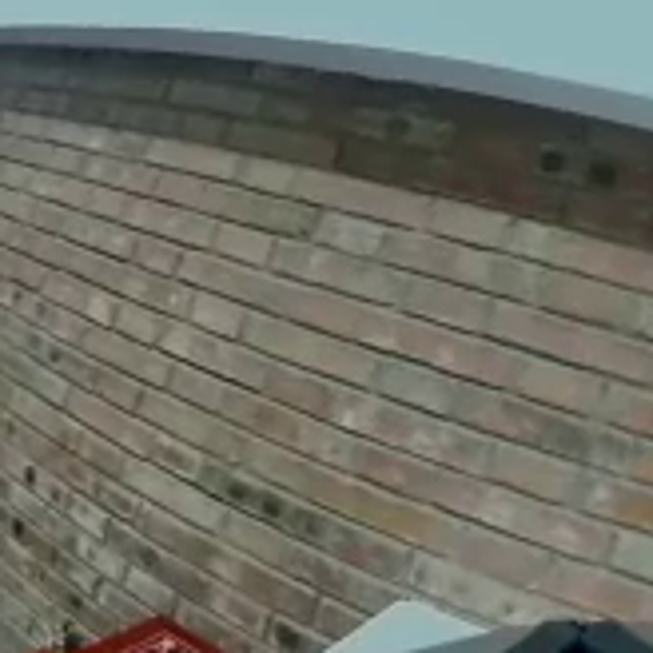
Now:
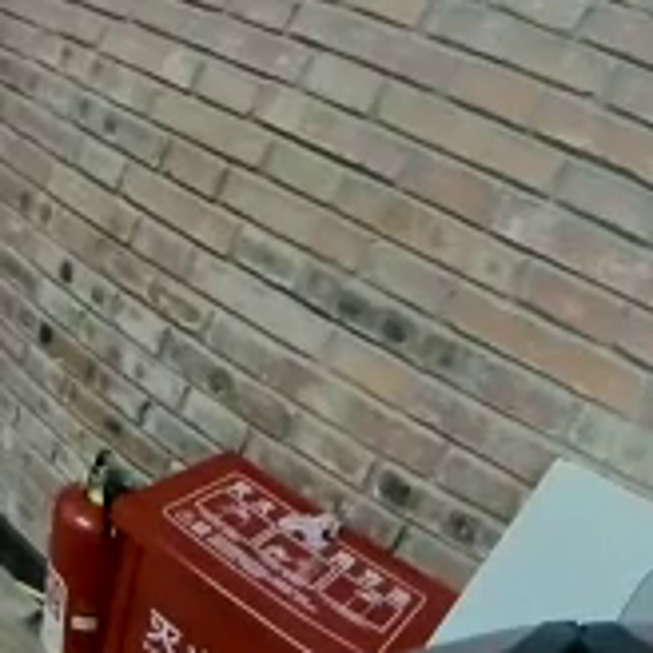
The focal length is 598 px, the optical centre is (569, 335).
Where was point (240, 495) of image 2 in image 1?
[166, 649]
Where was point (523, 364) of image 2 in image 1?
[366, 525]
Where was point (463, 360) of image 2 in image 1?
[323, 526]
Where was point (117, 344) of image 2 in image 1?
[72, 533]
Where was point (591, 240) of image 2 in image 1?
[404, 421]
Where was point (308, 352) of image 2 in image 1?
[211, 530]
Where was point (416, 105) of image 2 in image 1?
[269, 328]
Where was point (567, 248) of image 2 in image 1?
[388, 430]
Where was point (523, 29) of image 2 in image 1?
[339, 259]
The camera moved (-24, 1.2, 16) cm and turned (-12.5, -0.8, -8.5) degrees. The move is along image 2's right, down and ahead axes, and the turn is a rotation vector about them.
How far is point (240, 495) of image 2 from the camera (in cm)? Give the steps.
Same point in image 1: (166, 649)
Lens distortion: too large to triangulate
Depth ~ 64.6 cm
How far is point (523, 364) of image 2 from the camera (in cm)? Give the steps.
Same point in image 1: (366, 525)
Lens distortion: too large to triangulate
Depth ~ 66.5 cm
